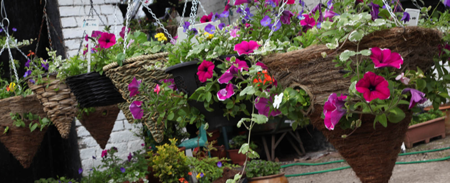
The range from the camera to the black woven basket at (94, 90) is 9.3ft.
Measured along its longest side, the black woven basket at (94, 90) is about 0.9ft.
